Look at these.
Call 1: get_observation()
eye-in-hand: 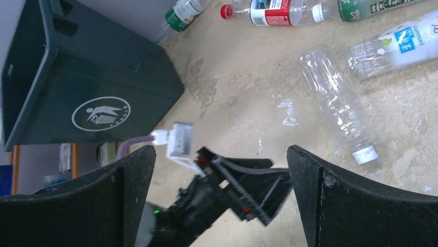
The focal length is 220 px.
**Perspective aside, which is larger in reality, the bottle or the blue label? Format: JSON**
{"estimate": "bottle"}

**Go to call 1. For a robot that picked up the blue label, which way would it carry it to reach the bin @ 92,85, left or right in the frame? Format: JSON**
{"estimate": "left"}

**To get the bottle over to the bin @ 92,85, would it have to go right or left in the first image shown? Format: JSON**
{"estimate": "left"}

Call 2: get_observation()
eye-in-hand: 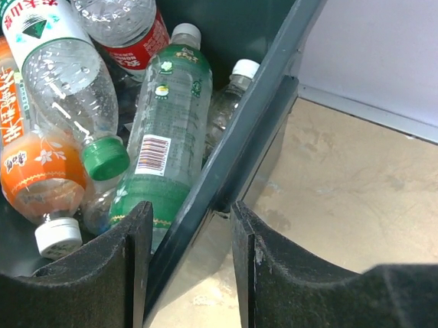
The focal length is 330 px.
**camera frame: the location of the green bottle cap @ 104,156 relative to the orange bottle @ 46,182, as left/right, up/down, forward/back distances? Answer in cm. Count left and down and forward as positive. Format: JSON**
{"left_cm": -4.6, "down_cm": -1.8, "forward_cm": -1.4}

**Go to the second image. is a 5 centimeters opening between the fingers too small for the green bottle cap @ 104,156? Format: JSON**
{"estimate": false}

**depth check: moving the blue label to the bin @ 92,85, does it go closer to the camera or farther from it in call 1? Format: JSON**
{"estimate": "farther"}

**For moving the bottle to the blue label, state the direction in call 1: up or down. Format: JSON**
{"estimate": "up"}

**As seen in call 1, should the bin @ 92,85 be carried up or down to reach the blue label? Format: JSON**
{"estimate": "up"}

